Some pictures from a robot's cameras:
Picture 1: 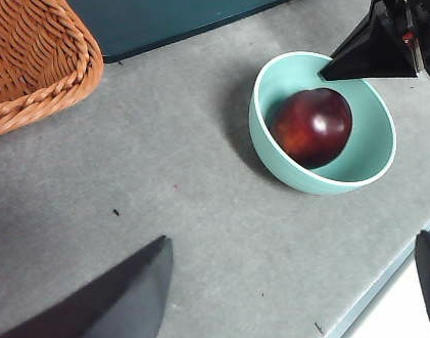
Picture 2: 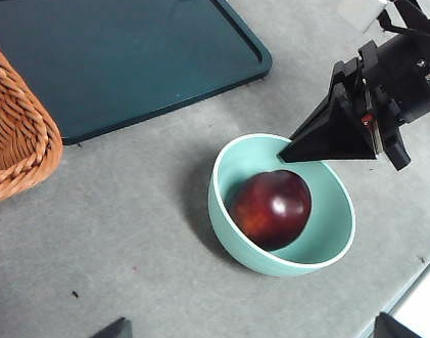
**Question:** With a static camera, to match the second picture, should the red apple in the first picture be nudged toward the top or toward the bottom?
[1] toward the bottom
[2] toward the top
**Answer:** 1

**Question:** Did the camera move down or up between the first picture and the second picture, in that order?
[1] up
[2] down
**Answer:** 1

